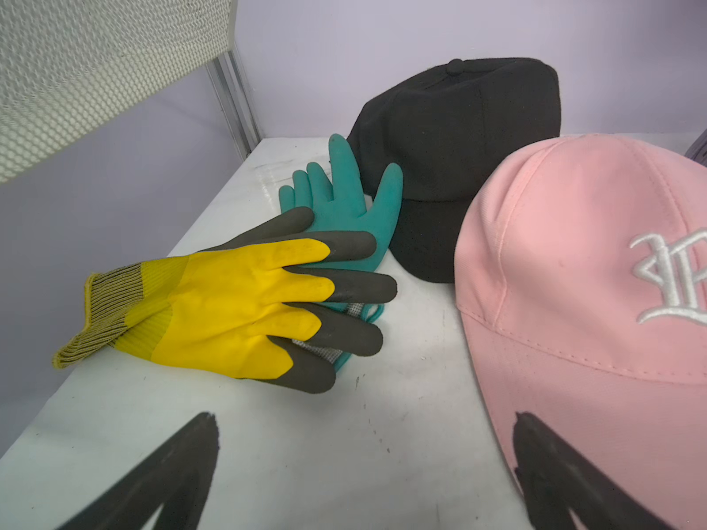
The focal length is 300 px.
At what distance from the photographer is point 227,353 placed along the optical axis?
0.189m

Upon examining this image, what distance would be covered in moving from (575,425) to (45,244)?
0.352m

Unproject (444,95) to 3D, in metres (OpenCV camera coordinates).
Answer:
(0.077, -0.134, 0.244)

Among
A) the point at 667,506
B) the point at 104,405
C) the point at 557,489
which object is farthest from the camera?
the point at 104,405

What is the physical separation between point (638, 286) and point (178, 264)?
11.55 inches

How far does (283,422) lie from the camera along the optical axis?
0.179 metres

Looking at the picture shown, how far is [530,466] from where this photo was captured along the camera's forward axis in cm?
8.4

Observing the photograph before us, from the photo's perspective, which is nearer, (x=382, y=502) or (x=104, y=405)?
(x=382, y=502)

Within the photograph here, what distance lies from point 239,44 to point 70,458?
0.424m

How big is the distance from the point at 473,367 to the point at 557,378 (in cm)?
4.5

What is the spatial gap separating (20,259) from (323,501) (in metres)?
0.244

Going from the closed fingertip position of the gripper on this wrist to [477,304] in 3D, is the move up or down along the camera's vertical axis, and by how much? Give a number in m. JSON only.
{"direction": "up", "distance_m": 0.026}

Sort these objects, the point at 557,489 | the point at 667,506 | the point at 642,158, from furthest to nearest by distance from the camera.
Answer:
the point at 642,158 > the point at 667,506 > the point at 557,489

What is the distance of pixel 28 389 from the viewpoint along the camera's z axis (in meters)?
0.209

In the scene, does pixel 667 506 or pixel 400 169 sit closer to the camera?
pixel 667 506

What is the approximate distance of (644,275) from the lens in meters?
0.129

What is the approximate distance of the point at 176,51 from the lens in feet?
0.553

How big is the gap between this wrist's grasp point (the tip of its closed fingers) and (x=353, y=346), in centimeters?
7.8

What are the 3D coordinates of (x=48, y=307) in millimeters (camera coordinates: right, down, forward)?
(-215, 28, 223)

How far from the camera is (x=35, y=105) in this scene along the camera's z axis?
0.387 ft

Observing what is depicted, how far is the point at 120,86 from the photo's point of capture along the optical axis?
5.79 inches

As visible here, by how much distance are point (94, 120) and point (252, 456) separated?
0.175 metres

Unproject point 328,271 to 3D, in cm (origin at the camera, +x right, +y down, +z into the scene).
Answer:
(-1.6, 0.4, 20.0)

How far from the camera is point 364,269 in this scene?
0.741 ft

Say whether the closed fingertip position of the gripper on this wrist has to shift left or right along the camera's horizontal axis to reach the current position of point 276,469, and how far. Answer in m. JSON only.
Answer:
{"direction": "left", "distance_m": 0.046}

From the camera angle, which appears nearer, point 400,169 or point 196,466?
point 196,466

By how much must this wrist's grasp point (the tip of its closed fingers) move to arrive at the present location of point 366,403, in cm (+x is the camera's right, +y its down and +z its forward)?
(0.3, 2.8, 8.2)
